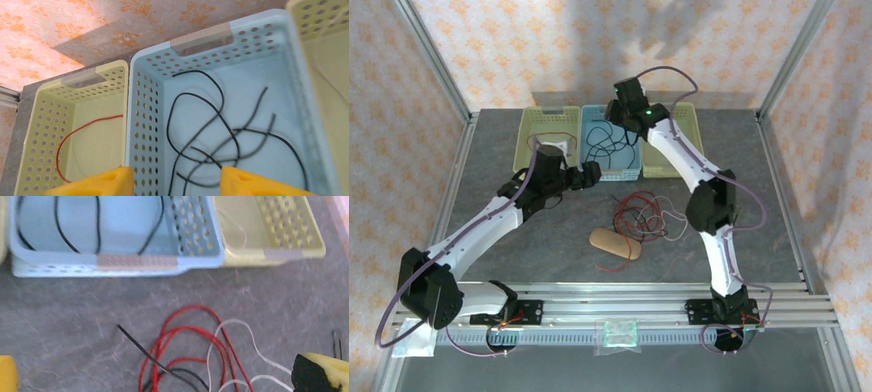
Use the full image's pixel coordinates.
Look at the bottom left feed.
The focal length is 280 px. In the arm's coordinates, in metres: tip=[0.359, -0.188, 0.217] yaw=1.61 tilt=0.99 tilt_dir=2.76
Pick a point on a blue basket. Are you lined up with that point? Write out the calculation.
Blue basket: at (139, 262)
Where the gripper would land if lowered vertically: (37, 382)
Error right in the image: about 0.055 m
Error up in the image: about 0.095 m
Image right, in the arm's axes = (cos(yaw), sin(yaw)) = (cos(1.61), sin(1.61)) = (-0.039, 0.999)
Image up, in the arm's axes = (-sin(yaw), cos(yaw)) = (-0.999, -0.039)
Move = error right * image right + error up * image up = 0.055 * (-0.039, 0.999) + 0.095 * (-0.999, -0.039) = (-0.097, 0.051) m
New position = tip + move = (0.359, -0.188) + (-0.097, 0.051) = (0.262, -0.137) m
Distance to move = sqrt((-0.097)^2 + 0.051^2) = 0.110 m
Lined up (within 0.02 m)? 0.110 >= 0.02, so no
